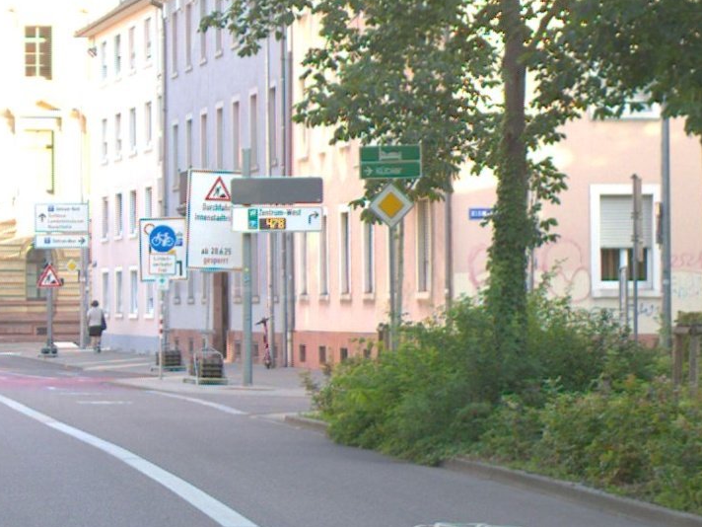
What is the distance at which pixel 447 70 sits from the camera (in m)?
44.7

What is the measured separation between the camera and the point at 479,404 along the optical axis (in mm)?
34822

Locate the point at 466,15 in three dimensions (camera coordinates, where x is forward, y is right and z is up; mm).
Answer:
(38732, 1309, 2800)

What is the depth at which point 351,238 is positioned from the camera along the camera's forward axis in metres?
79.1

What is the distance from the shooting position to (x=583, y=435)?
30306 millimetres

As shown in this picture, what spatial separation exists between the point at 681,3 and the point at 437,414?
890 centimetres

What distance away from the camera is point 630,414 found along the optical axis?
29.9 metres

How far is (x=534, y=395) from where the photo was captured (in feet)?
116

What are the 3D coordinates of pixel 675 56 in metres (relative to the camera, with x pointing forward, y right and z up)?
(27.52, 2.61, 1.65)

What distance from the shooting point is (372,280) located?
76.4m

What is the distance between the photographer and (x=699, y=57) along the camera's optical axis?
28.5 m

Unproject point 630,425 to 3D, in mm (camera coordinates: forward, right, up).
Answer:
(28756, 2360, -1363)

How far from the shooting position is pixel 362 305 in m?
77.7
